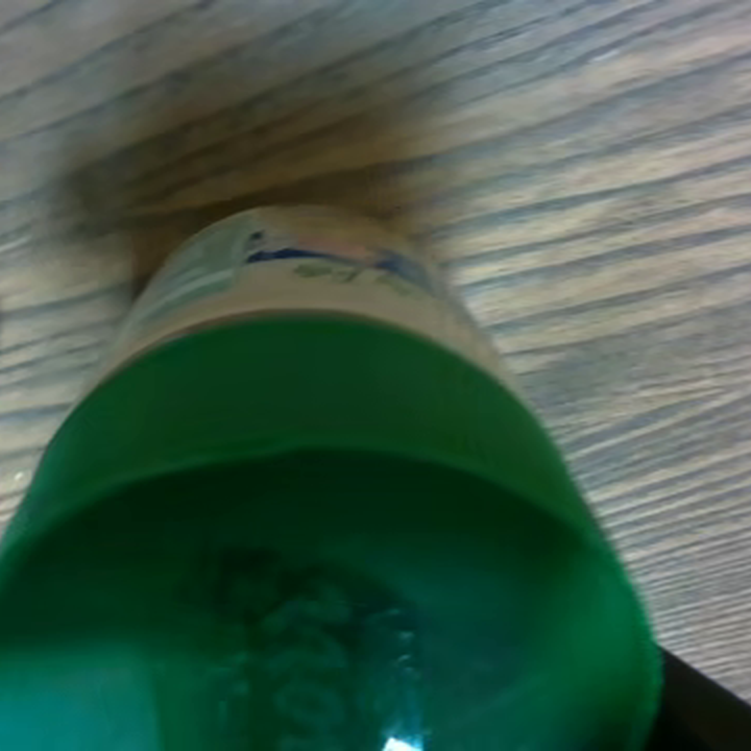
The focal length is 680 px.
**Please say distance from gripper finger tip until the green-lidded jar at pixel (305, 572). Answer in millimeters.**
My estimate: 41mm.

